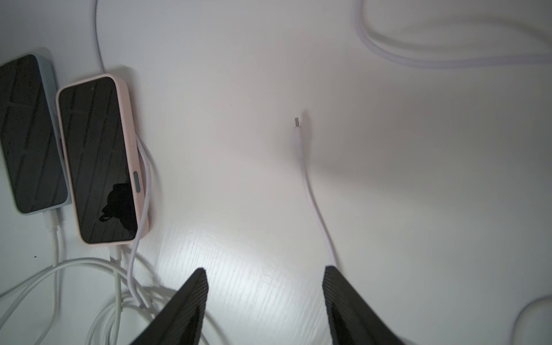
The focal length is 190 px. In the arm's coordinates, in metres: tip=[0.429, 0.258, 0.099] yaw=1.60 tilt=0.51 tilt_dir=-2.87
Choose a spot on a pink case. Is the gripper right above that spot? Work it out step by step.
Pink case: pixel (127, 124)
Where the gripper would land: (280, 229)
Error right in the picture ≈ -0.151 m
Error up in the picture ≈ 0.093 m
Picture right, in the arm's axes = (cos(yaw), sin(yaw)) = (cos(1.60), sin(1.60)) = (-0.029, 1.000)
Picture up, in the arm's axes = (-sin(yaw), cos(yaw)) = (-1.000, -0.029)
Move = error right * picture right + error up * picture up = -0.151 * (-0.029, 1.000) + 0.093 * (-1.000, -0.029) = (-0.089, -0.154) m
New position = tip + move = (0.429, 0.258) + (-0.089, -0.154) = (0.340, 0.104) m
Distance to move = sqrt((-0.089)^2 + (-0.154)^2) = 0.178 m
Lined up (within 0.02 m)? 0.178 >= 0.02, so no
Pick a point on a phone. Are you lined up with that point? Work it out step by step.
Phone: pixel (98, 137)
Where the gripper would land: (280, 229)
Error right in the picture ≈ -0.182 m
Error up in the picture ≈ 0.081 m
Picture right, in the arm's axes = (cos(yaw), sin(yaw)) = (cos(1.60), sin(1.60)) = (-0.029, 1.000)
Picture up, in the arm's axes = (-sin(yaw), cos(yaw)) = (-1.000, -0.029)
Move = error right * picture right + error up * picture up = -0.182 * (-0.029, 1.000) + 0.081 * (-1.000, -0.029) = (-0.076, -0.184) m
New position = tip + move = (0.429, 0.258) + (-0.076, -0.184) = (0.353, 0.074) m
Distance to move = sqrt((-0.076)^2 + (-0.184)^2) = 0.199 m
Lined up (within 0.02 m)? 0.199 >= 0.02, so no
